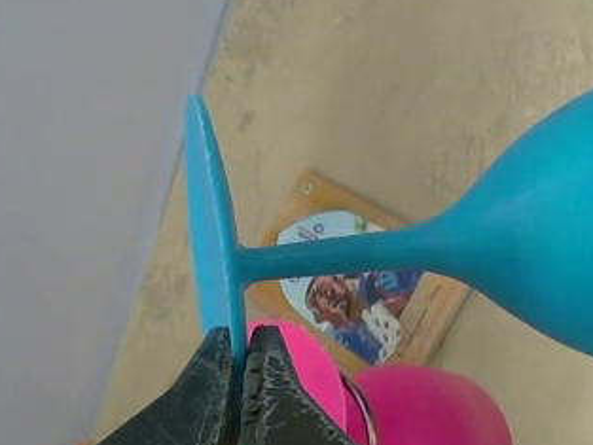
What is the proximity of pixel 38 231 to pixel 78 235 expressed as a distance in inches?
1.79

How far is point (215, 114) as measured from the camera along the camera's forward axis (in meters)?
0.79

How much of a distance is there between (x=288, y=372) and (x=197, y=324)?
2.013 feet

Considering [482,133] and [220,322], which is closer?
[220,322]

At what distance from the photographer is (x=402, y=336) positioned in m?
0.60

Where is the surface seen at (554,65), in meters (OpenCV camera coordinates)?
(0.211, -0.129, 0.605)

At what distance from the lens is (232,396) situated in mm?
106

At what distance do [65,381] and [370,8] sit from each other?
0.47 metres

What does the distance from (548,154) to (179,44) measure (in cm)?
68.0

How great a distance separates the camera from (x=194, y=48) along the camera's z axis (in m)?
0.81

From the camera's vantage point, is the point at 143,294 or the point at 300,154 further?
the point at 143,294

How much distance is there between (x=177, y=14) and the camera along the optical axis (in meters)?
0.79

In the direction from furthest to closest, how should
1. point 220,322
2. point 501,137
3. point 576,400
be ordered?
1. point 501,137
2. point 576,400
3. point 220,322

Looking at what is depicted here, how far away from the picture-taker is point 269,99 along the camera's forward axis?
752 millimetres

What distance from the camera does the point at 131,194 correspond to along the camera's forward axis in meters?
0.77

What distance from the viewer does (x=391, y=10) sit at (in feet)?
2.31

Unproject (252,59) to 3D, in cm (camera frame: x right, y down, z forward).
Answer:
(-4.6, -17.2, 77.9)
